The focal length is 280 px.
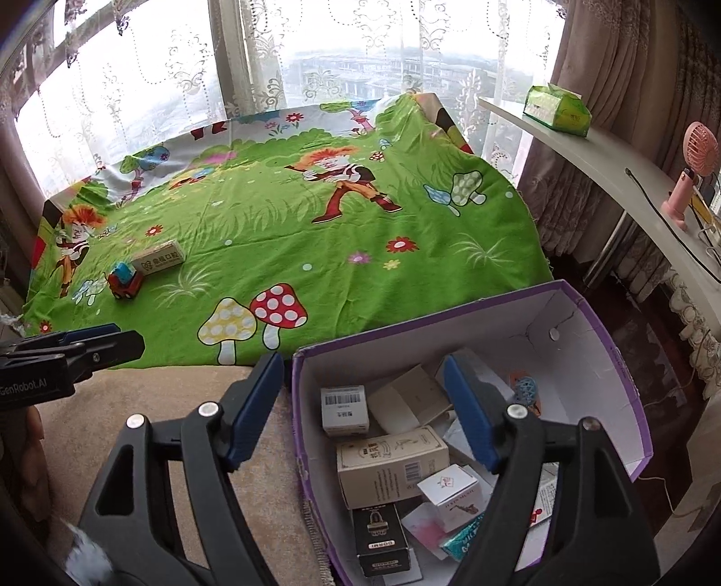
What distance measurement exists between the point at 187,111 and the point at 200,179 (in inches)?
10.90

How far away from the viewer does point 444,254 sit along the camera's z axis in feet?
0.971

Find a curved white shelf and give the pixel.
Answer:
[601,165]

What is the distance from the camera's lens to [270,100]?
57.6cm

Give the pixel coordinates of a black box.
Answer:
[381, 541]

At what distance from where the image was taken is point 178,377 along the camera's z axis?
175 mm

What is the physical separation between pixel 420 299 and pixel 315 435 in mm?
155

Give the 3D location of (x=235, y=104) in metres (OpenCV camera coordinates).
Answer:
(-0.338, -0.461, 0.562)

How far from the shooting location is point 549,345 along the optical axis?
0.299 meters

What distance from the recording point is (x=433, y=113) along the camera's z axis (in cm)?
39.7

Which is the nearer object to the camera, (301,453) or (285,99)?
(301,453)

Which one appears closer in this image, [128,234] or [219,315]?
[219,315]

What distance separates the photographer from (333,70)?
0.552 meters

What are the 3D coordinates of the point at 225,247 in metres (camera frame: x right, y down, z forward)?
(-0.177, -0.043, 0.321)

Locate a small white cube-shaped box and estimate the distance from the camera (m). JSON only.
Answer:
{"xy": [453, 496], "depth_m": 0.156}

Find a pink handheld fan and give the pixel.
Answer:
(690, 171)

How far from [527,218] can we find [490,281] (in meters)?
0.112

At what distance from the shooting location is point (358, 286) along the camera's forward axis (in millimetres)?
272

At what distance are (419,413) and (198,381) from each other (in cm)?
21.9

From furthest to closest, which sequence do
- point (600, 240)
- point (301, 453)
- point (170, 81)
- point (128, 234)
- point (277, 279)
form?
1. point (600, 240)
2. point (170, 81)
3. point (128, 234)
4. point (277, 279)
5. point (301, 453)

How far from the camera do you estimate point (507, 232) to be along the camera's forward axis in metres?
0.299

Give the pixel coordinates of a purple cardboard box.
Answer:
(627, 406)

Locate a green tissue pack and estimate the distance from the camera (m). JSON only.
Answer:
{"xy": [557, 111], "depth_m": 0.356}
